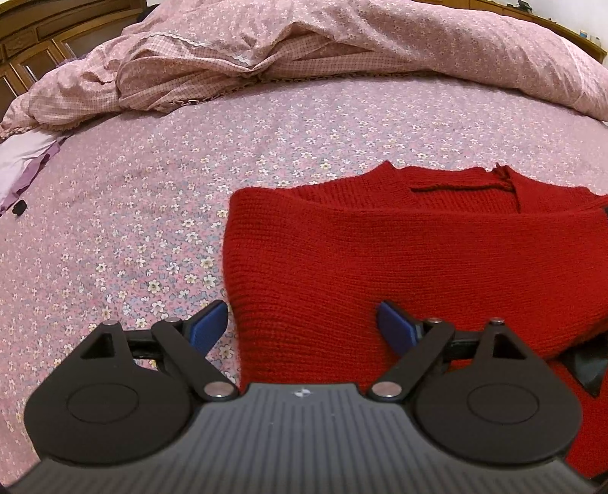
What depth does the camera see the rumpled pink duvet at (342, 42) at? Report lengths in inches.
15.8

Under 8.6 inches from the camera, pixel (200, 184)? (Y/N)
N

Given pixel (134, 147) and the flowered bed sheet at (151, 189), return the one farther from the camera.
pixel (134, 147)

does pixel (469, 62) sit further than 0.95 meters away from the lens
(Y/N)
N

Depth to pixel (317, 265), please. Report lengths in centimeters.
16.7

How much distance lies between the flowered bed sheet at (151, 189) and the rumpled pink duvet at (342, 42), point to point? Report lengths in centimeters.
38.6

